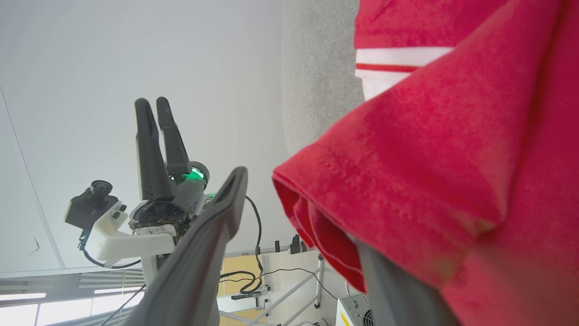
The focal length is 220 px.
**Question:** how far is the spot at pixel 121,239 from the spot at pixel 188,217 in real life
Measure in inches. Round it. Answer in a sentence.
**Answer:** That's roughly 2 inches.

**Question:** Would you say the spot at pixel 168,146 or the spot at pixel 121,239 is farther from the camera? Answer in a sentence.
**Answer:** The spot at pixel 168,146 sits farther back.

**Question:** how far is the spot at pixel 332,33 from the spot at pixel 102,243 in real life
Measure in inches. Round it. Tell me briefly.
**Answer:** Around 11 inches, point to point.

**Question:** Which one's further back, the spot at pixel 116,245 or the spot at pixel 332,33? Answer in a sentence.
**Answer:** The spot at pixel 332,33 is more distant.

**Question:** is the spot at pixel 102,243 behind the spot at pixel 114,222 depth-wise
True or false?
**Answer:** False.

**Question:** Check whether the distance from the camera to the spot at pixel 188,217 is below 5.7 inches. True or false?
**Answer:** False.

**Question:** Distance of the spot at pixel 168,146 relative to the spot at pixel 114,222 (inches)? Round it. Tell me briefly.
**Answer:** 4 inches

